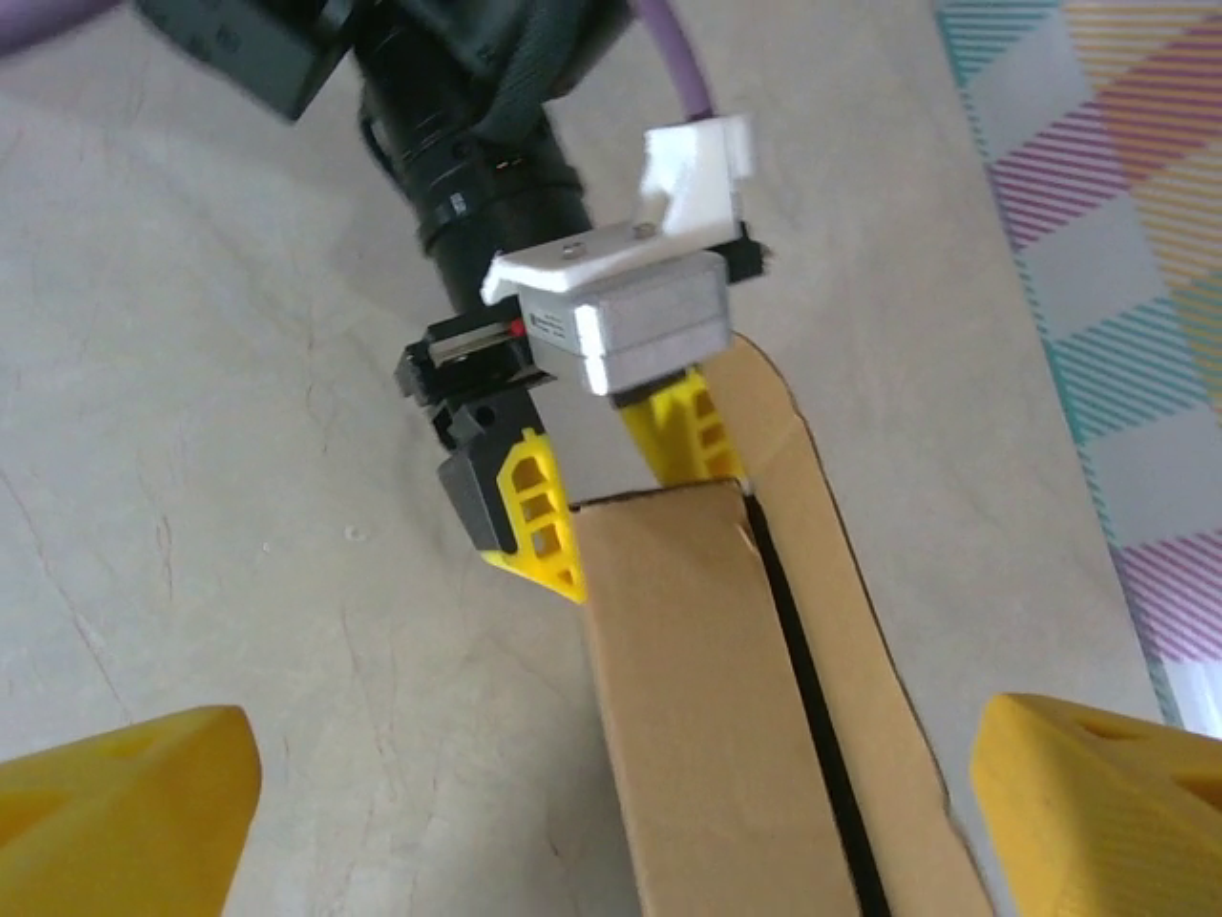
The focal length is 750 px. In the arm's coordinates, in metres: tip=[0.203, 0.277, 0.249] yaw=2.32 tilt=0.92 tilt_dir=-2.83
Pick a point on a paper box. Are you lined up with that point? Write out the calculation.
Paper box: at (707, 726)
Going straight down, the gripper lands at: (317, 738)
Gap right in the image ≈ 0.069 m
Gap up in the image ≈ 0.003 m
Image right, in the arm's axes = (cos(yaw), sin(yaw)) = (cos(2.32), sin(2.32)) = (-0.681, 0.732)
Image up, in the arm's axes = (-sin(yaw), cos(yaw)) = (-0.732, -0.681)
Move = gap right × image right + gap up × image up = 0.069 × (-0.681, 0.732) + 0.003 × (-0.732, -0.681) = (-0.049, 0.048) m
New position = tip + move = (0.203, 0.277) + (-0.049, 0.048) = (0.154, 0.325) m
Distance to move = √((-0.049)² + 0.048²) = 0.069 m
Lined up (within 0.02 m)? 0.069 ≥ 0.02, so no
